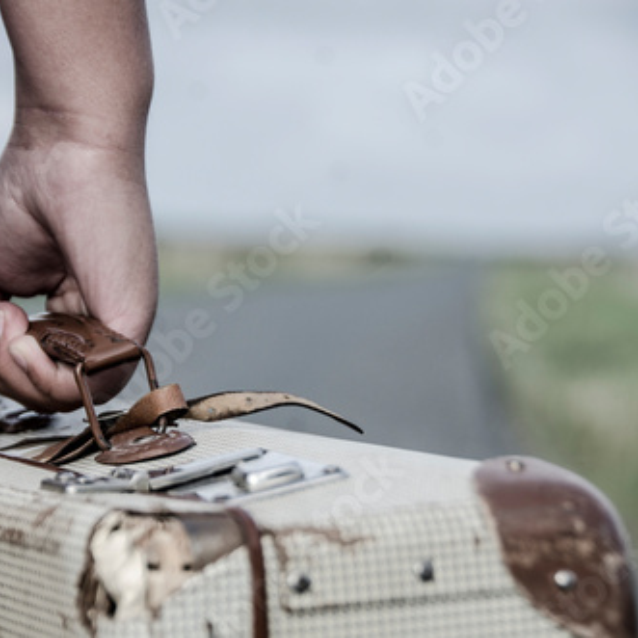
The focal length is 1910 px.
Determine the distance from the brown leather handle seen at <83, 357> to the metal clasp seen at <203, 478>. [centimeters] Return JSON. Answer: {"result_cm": 9}
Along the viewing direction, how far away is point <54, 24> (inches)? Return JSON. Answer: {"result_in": 29}
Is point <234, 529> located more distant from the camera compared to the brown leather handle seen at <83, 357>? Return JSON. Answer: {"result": false}
